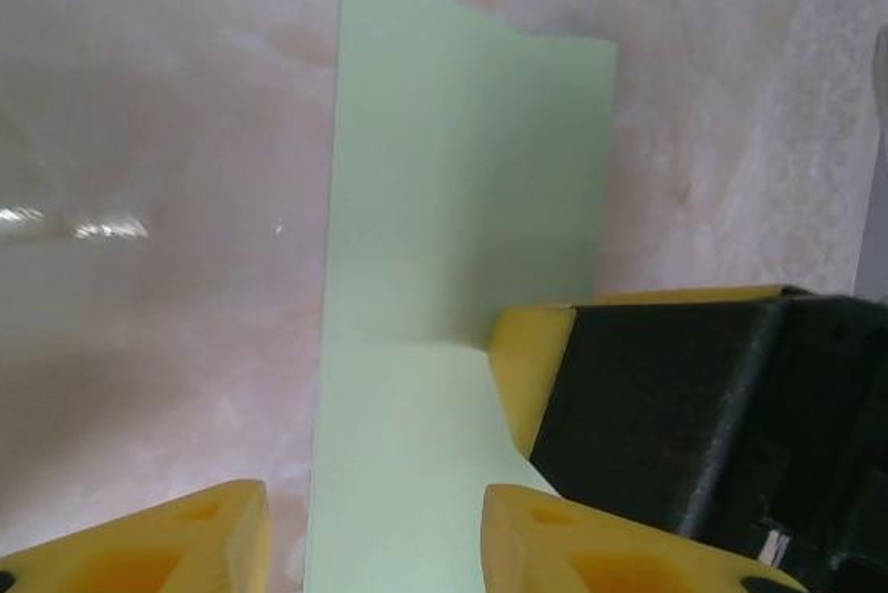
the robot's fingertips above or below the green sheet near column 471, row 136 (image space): below
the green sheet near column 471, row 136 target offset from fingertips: 1 inch to the right, 1 inch up, 3 inches forward
